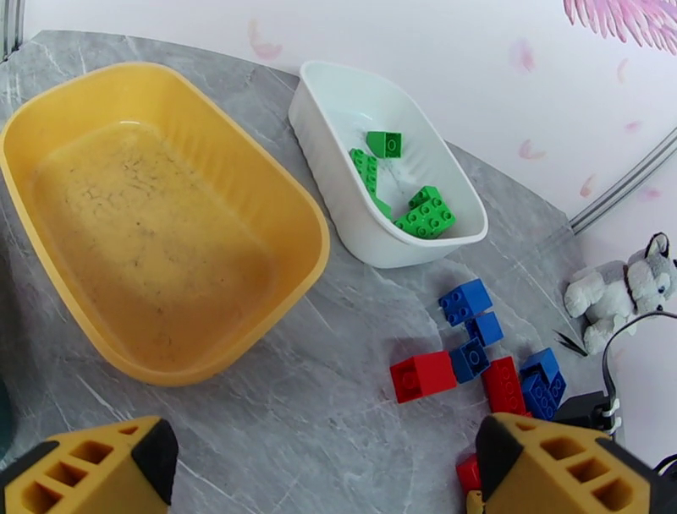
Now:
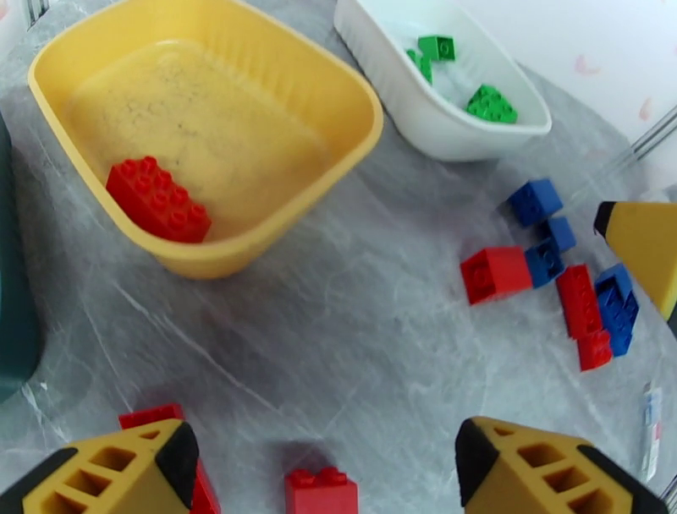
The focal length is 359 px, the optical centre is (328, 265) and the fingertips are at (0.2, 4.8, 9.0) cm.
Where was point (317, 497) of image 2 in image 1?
out of view
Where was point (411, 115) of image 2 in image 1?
[353, 227]
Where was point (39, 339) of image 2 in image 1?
[11, 420]
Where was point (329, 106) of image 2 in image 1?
[279, 220]
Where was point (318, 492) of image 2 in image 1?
out of view
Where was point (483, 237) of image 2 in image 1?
[413, 340]
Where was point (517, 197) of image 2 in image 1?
[447, 300]
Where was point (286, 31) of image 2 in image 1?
[244, 139]
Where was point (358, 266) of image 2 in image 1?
[297, 373]
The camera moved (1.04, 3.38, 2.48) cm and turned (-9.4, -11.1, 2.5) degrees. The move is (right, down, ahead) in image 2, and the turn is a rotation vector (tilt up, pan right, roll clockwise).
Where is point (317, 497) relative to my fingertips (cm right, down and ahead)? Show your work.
Same point in image 1: out of view, so can't triangulate
Depth by eye ~ 14.0 cm
Right of the camera ~ -0.5 cm
Down from the camera ~ 10.9 cm
Offset = (right, down, depth) - fingertips = (-0.5, 10.9, 14.0) - (0.2, 4.8, 9.0) = (-0.7, 6.1, 5.0) cm
Between the fingers? no
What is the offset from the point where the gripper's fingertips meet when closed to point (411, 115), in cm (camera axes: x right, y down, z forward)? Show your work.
Same point in image 1: (353, 227)
Lens distortion: too large to triangulate
Depth by eye ~ 24.4 cm
Right of the camera ~ 6.2 cm
Down from the camera ~ -11.2 cm
Offset = (right, down, depth) - fingertips = (6.2, -11.2, 24.4) - (0.2, 4.8, 9.0) = (6.0, -16.0, 15.4) cm
Between the fingers? no
